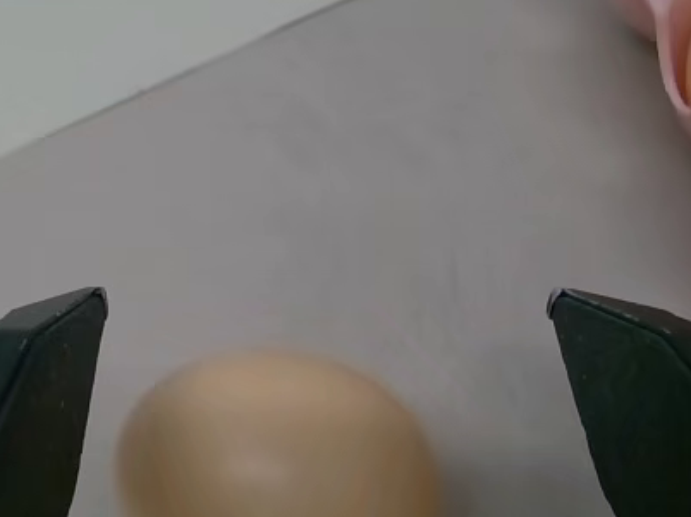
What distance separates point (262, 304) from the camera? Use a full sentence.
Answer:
The z-distance from the camera to point (262, 304) is 0.138 metres.
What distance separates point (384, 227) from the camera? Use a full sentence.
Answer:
The z-distance from the camera to point (384, 227) is 0.149 metres.
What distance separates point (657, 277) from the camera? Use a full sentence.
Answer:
The z-distance from the camera to point (657, 277) is 0.134 metres.
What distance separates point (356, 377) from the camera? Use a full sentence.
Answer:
The z-distance from the camera to point (356, 377) is 0.098 metres.
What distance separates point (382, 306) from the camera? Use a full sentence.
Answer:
The z-distance from the camera to point (382, 306) is 0.137 metres.
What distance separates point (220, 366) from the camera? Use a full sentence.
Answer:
The z-distance from the camera to point (220, 366) is 0.095 metres.
